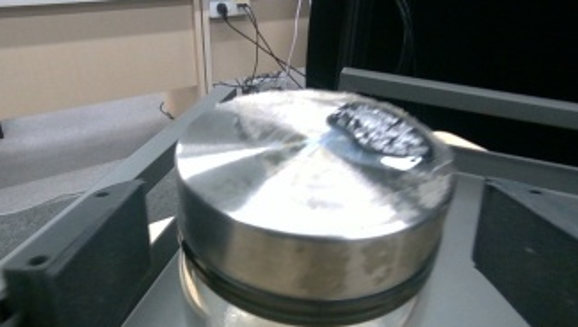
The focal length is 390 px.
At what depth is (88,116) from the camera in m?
2.133

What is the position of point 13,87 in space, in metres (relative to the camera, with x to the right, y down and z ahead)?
(-1.002, -0.275, 1.366)

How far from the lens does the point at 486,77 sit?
43.45 inches

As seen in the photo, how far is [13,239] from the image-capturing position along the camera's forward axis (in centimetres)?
130.7

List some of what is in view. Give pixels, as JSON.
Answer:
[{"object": "shiny metal lid", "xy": [308, 194]}]

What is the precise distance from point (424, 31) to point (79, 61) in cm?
125.8

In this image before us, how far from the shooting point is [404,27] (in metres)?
1.255

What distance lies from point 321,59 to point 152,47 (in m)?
0.715

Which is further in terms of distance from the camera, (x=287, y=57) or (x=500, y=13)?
(x=287, y=57)

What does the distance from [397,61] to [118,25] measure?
3.496 ft

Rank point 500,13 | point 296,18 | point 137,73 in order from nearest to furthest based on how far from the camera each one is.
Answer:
point 500,13
point 137,73
point 296,18

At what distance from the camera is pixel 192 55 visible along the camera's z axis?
5.696 ft

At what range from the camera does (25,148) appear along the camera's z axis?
1.796m

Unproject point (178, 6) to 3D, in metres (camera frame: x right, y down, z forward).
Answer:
(-0.462, -0.660, 1.602)

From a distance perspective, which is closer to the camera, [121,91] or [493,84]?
[493,84]

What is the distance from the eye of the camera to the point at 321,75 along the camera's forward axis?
1.507 m

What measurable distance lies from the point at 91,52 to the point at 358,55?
101.7 centimetres

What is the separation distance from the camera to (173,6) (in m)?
1.588
